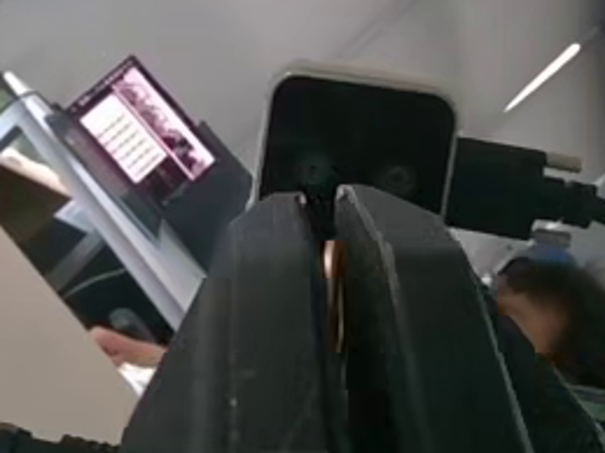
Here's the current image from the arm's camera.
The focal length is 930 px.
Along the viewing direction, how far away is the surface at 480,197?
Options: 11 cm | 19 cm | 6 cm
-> 19 cm
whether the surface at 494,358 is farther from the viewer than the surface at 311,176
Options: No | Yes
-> No
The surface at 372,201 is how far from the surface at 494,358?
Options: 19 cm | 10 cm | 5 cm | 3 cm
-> 3 cm
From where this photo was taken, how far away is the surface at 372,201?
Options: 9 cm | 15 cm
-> 9 cm
